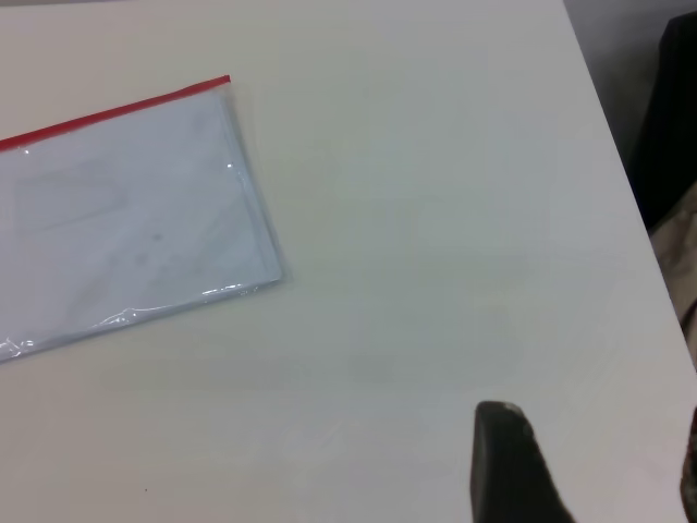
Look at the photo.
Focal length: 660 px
Question: Distance, the point at 33,506 to the bag at 121,219? [cm] No need to be exact. Tell me briefly.
Answer: About 24cm, straight-line.

Question: Which one's nearer, the point at 203,155 or the point at 33,506? Tell me briefly.
Answer: The point at 33,506 is in front.

Question: Checking: how far is the point at 183,95 from the point at 138,290? [cm] No need to be exact. Tell me briefly.
Answer: Looks like 21cm.

Question: Note to self: check how much farther the point at 183,95 is from the camera than the point at 214,448. [cm] No need to be exact. Tell me briefly.
Answer: Depth difference is 17cm.

Question: Give me the range from the camera to the bag at 121,219. [cm] No need to be exact. Tell me briefly.
Answer: Close to 57cm.

